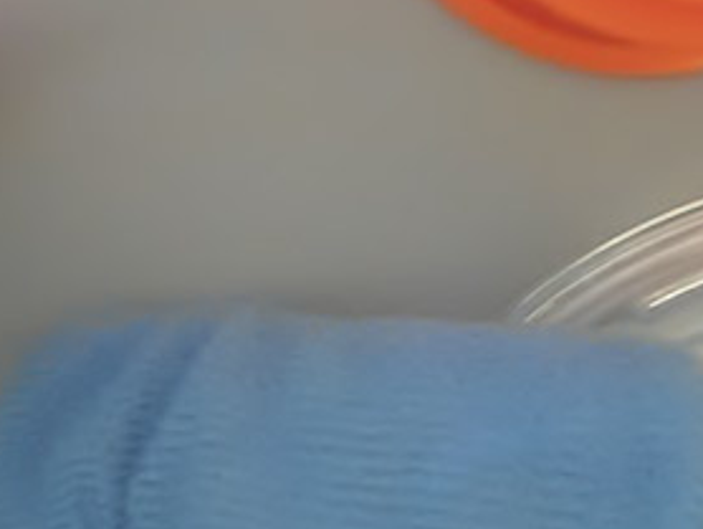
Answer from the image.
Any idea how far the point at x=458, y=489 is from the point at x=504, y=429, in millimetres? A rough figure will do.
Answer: 6 mm
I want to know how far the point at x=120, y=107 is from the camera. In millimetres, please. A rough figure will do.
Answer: 109 mm
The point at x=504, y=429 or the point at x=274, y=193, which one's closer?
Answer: the point at x=504, y=429
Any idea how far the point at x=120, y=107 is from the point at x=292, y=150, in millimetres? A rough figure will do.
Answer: 15 mm
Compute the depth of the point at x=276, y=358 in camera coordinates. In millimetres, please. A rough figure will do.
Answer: 98 mm
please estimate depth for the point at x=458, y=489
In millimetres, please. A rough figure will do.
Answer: 88 mm
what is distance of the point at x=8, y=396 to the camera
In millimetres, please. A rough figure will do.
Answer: 109 mm
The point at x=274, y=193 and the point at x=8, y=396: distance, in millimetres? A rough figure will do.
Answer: 28 mm
